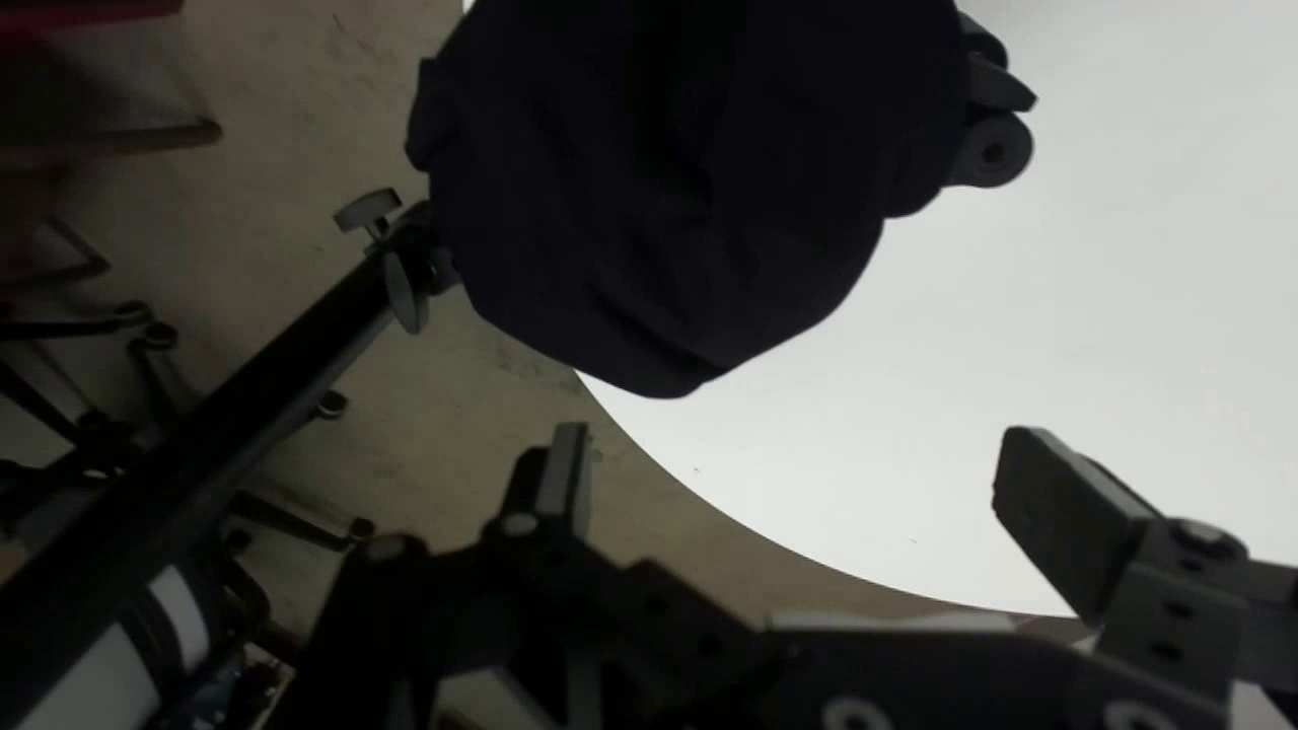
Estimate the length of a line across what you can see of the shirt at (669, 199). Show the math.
Real size ≈ 18.1 cm
Opposite edges: (430, 199), (933, 199)
Size in pixels = 933 - 430 = 503 px
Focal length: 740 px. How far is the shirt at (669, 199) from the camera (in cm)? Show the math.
Depth = focal length * real size / size in pixels = 740 * 18.1 / 503 = 26.6 cm
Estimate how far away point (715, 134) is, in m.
0.243
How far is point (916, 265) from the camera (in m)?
0.502
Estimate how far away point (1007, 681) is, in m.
0.088
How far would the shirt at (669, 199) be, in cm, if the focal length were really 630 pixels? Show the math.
Depth = focal length * real size / size in pixels = 630 * 18.1 / 503 = 22.7 cm
